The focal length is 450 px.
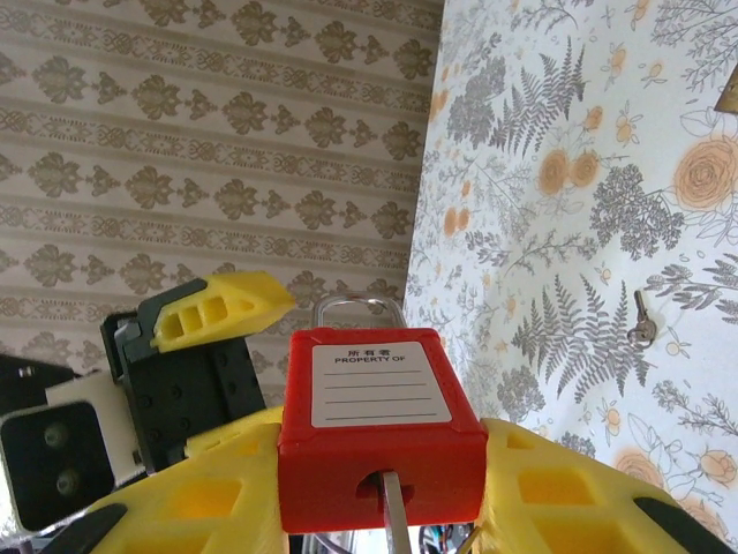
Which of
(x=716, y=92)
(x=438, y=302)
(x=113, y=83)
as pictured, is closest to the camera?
(x=716, y=92)

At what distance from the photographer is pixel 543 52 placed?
0.430m

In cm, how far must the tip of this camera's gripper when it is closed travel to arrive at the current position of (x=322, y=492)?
1.7

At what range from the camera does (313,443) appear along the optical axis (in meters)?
0.078

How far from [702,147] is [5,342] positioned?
35.88 inches

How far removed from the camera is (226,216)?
756 mm

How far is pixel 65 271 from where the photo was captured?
709 millimetres

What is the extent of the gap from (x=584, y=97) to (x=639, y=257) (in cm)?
15.2

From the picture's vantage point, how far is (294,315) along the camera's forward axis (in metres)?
0.806

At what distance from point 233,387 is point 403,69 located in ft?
2.303

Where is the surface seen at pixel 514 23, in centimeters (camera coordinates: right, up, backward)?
(15.6, 27.7, -48.9)

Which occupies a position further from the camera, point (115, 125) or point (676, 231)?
point (115, 125)

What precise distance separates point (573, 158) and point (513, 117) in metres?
0.123

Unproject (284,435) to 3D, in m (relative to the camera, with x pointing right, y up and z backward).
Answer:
(-0.016, -0.029, -0.081)

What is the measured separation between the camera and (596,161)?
0.346m

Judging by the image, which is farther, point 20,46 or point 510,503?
point 20,46

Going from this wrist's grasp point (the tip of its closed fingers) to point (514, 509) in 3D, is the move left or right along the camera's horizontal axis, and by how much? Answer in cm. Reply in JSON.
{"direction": "right", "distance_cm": 1.9}

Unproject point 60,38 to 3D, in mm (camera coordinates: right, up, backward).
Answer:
(-464, 354, -663)

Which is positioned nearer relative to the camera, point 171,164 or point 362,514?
point 362,514

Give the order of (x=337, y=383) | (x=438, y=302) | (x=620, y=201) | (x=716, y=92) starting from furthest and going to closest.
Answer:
1. (x=438, y=302)
2. (x=620, y=201)
3. (x=716, y=92)
4. (x=337, y=383)

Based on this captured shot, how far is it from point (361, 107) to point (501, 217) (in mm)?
409

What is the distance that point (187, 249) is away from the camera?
29.49 inches

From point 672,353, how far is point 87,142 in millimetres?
795

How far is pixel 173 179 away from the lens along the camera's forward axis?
0.728 meters

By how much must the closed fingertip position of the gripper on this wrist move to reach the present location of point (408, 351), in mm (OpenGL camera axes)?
(7, 19, -10)

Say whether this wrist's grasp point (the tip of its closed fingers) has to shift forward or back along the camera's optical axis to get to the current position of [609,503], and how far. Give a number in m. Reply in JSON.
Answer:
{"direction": "back", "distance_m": 0.031}

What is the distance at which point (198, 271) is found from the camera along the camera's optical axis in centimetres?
75.7
